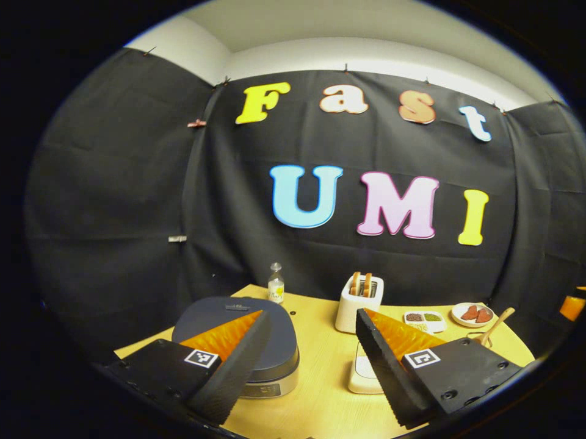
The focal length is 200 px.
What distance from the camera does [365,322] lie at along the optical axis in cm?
10.6

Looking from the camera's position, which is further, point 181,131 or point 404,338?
point 181,131

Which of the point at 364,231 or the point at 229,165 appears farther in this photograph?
the point at 229,165

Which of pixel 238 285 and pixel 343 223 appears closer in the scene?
pixel 343 223

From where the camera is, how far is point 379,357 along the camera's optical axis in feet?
0.224

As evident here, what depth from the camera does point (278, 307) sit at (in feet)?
1.392

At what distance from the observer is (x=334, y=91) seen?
2.650 ft

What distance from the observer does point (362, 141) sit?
2.558ft

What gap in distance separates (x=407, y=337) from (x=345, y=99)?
1.075 meters

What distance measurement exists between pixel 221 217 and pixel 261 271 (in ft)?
1.217

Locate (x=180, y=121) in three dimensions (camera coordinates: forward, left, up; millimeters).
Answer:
(852, 665, 639)

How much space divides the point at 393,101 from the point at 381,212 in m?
0.666

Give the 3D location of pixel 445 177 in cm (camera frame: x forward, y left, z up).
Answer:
(65.0, -66.4, 21.9)

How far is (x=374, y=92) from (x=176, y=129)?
1089 millimetres

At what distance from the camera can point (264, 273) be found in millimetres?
894

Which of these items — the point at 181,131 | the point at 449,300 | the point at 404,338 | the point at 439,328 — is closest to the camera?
the point at 404,338

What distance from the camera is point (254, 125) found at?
36.66 inches

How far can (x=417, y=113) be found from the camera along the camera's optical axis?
2.216 feet

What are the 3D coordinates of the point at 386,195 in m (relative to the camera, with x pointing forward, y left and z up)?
(0.747, -0.391, 0.118)

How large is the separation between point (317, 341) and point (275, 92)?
1326 millimetres

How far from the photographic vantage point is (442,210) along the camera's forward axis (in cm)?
66.2

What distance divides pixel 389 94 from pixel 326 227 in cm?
86.1

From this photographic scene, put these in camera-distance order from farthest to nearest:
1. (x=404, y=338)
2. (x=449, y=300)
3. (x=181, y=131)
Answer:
(x=181, y=131), (x=449, y=300), (x=404, y=338)
